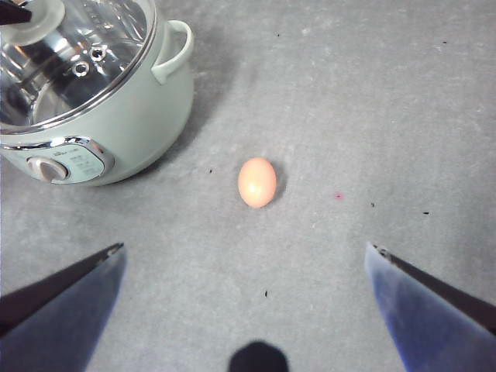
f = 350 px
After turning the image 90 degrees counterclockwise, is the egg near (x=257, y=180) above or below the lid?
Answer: Above
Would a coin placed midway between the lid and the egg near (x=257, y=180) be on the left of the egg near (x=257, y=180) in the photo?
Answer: Yes
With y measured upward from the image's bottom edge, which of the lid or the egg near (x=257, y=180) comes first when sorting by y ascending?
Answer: The egg
